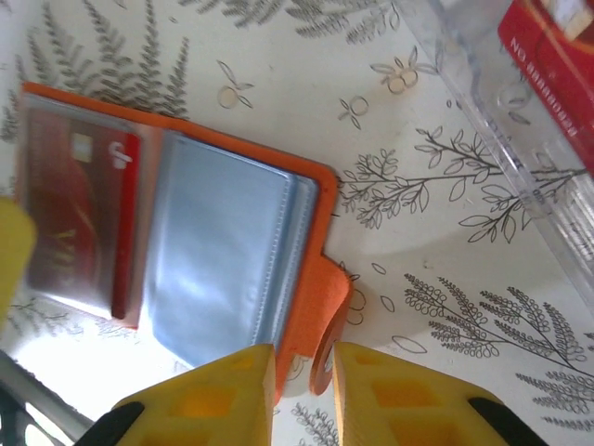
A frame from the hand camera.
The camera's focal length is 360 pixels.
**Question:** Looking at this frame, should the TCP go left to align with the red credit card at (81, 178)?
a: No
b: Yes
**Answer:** b

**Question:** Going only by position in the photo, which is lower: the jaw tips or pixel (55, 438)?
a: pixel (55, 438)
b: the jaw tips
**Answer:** a

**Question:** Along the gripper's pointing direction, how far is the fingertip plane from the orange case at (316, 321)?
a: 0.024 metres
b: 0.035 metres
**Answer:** b

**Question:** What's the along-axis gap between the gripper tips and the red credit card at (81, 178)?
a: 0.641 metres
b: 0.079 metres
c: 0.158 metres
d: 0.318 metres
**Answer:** b

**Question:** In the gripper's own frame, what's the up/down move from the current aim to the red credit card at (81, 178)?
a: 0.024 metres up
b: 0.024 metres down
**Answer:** a

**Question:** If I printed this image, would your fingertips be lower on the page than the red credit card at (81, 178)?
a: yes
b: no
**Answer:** a

